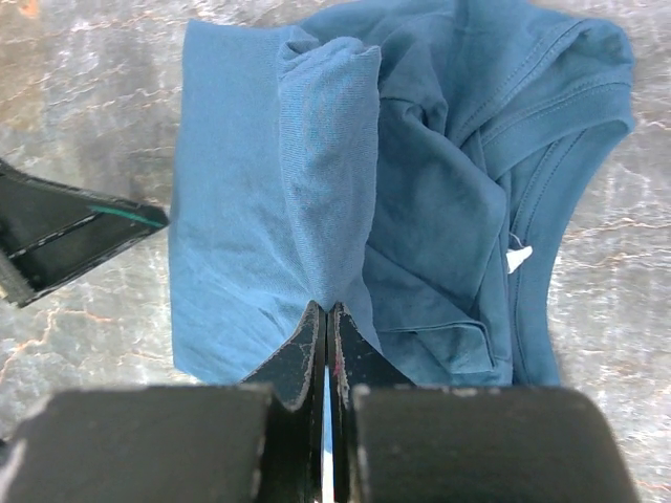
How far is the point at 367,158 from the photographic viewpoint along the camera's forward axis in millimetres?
143

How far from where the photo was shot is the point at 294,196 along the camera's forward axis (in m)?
0.137

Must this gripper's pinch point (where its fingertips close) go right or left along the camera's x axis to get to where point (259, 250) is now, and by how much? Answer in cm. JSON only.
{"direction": "left", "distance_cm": 4.3}

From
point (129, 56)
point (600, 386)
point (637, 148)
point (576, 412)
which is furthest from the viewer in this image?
point (129, 56)

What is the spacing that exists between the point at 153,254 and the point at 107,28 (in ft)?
0.585

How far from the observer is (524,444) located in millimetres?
31

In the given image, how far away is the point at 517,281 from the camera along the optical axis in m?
0.234

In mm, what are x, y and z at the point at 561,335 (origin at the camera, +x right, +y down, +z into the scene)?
(134, 49, 240)

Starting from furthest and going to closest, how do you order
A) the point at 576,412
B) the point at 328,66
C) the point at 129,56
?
1. the point at 129,56
2. the point at 328,66
3. the point at 576,412

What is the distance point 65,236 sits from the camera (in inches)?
8.50

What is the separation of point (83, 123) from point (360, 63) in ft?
1.002

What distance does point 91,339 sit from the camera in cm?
37.5

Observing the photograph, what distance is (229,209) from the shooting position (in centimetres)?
26.1

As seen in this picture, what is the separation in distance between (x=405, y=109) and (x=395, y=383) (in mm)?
177

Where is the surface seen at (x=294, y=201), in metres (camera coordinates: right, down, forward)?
(-0.013, -0.017, 0.138)

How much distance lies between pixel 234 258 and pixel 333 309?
146mm

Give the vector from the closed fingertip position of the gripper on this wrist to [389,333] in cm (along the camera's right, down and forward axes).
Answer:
(3.5, 2.8, 9.5)

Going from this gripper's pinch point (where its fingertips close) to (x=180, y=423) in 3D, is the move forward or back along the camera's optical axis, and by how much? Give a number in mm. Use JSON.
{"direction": "back", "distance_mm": 117}

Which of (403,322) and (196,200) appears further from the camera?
(196,200)

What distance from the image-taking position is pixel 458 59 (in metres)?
0.227

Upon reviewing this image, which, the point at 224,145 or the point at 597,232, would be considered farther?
the point at 224,145

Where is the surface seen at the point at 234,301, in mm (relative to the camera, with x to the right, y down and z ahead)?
(-68, 33, 280)

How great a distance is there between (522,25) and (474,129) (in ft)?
0.184

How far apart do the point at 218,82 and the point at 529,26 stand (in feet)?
0.589

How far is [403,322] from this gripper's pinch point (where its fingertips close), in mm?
100

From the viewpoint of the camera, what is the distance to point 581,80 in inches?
8.08
